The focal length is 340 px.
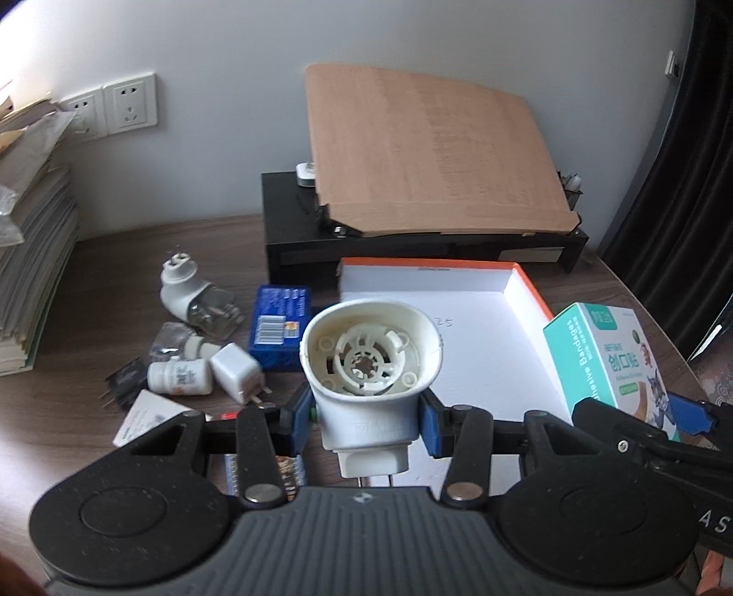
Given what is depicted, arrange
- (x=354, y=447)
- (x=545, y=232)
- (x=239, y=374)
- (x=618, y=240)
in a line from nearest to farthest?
(x=354, y=447)
(x=239, y=374)
(x=545, y=232)
(x=618, y=240)

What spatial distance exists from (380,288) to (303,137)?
0.268 meters

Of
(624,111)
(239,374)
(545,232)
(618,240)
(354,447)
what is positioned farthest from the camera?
(618,240)

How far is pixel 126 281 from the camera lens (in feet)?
1.246

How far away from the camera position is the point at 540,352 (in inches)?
14.53

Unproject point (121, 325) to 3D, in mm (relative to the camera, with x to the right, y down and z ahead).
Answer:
(-288, 14, 329)

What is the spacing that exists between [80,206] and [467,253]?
0.647 m

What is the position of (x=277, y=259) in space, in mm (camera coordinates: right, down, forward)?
(-92, -57, 352)

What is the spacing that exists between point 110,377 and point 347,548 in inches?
12.74

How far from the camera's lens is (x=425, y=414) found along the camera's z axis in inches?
4.67

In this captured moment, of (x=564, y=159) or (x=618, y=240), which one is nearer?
(x=564, y=159)

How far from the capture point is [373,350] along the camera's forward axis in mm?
133

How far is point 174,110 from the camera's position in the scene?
372 millimetres

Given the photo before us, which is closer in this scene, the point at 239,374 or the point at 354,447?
the point at 354,447

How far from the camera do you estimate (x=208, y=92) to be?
372 mm

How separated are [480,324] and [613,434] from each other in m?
0.288

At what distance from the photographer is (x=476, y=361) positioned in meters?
0.356

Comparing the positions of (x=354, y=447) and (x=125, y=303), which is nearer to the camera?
(x=354, y=447)

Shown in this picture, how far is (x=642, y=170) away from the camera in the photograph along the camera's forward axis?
67.1 centimetres

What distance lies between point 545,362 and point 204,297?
389 millimetres

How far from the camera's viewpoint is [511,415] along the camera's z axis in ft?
1.019

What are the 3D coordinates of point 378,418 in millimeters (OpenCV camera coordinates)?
(5, 38, 119)

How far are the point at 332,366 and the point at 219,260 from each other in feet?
1.194
